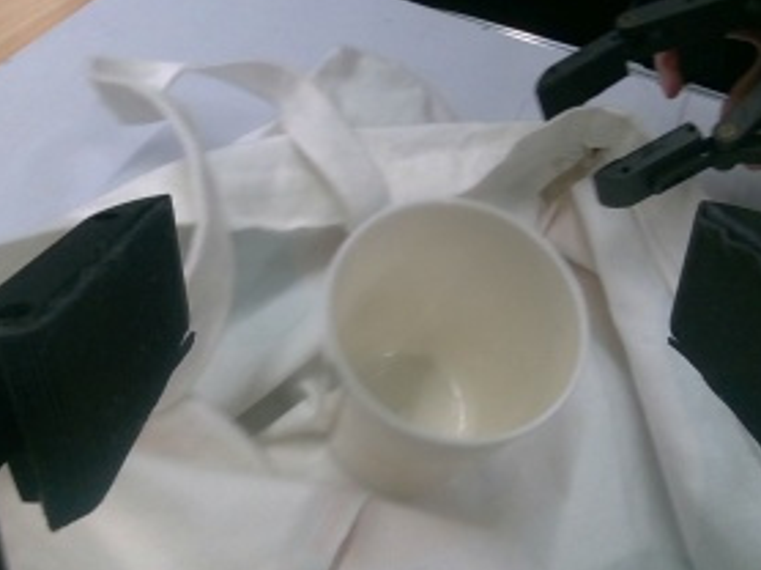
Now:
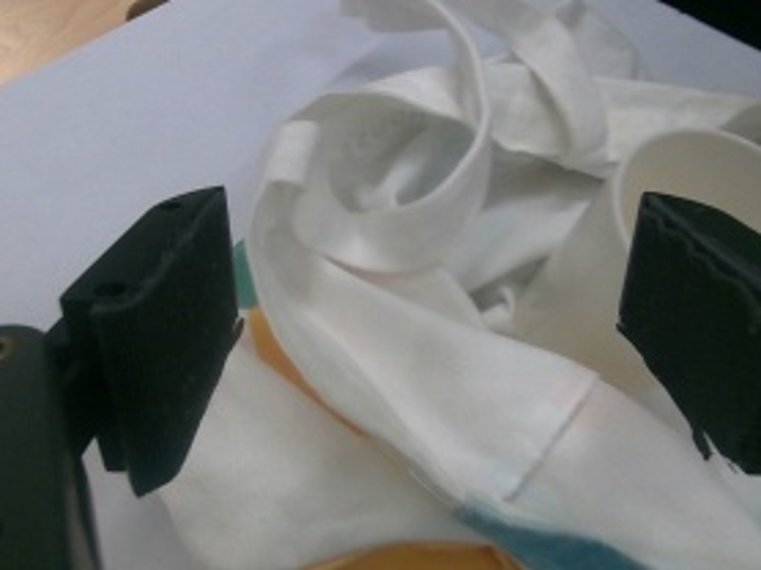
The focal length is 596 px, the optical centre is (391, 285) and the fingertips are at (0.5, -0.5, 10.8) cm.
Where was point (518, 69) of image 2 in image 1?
[279, 142]
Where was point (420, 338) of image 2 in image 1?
[164, 497]
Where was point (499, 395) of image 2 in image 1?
[252, 551]
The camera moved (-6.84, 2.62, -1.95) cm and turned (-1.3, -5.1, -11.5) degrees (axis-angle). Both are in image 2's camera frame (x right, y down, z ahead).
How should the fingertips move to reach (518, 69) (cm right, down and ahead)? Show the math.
Same point in image 1: (279, 142)
Lens distortion: small
Without the rotation = (279, 142) rotated by (1.3, 5.1, 11.5) degrees = (364, 115)
Disparity in x = 364 - 518 = -154 px
Pixels from centre = 364 - 391 = -27 px
Depth = (focal length × move right - pixels from centre × move ahead) / disparity = (596 × (-6.84) - (-27) × (-1.95)) / (-154) = (-4076.64 - 52.65) / (-154) = -4129.29 / (-154) = 26.8 cm
Right of the camera = (x - centre x) × depth / focal length = (518 - 391) × 26.8 / 596 = 5.7 cm
Down from the camera = (y - centre y) × depth / focal length = (69 - 285) × 26.8 / 596 = -9.7 cm
From the fingertips = (right, down, depth) - fingertips = (5.7, -9.7, 26.8) - (0.5, -0.5, 10.8) = (5.2, -9.2, 16.0) cm
Between the fingers? no
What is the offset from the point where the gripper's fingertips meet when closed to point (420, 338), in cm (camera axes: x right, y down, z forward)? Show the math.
Same point in image 1: (164, 497)
Lens distortion: small
Without the rotation = (164, 497) rotated by (1.3, 5.1, 11.5) degrees = (189, 433)
Disparity in x = 189 - 420 = -231 px
Pixels from centre = 189 - 391 = -202 px
Depth = (focal length × move right - pixels from centre × move ahead) / disparity = (596 × (-6.84) - (-202) × (-1.95)) / (-231) = (-4076.64 - 393.9) / (-231) = -4470.54 / (-231) = 19.4 cm
Right of the camera = (x - centre x) × depth / focal length = (420 - 391) × 19.4 / 596 = 0.9 cm
Down from the camera = (y - centre y) × depth / focal length = (338 - 285) × 19.4 / 596 = 1.7 cm
From the fingertips = (right, down, depth) - fingertips = (0.9, 1.7, 19.4) - (0.5, -0.5, 10.8) = (0.4, 2.2, 8.6) cm
Between the fingers? no
